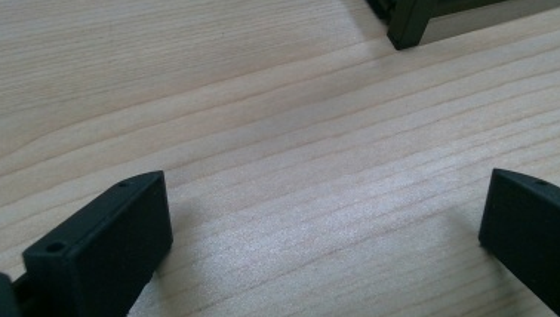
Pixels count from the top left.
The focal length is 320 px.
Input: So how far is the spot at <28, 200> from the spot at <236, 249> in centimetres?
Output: approximately 5.6 cm
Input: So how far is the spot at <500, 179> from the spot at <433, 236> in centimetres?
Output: approximately 2.1 cm
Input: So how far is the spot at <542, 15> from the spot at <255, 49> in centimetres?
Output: approximately 10.3 cm
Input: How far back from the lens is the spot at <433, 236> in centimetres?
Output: approximately 7.8 cm
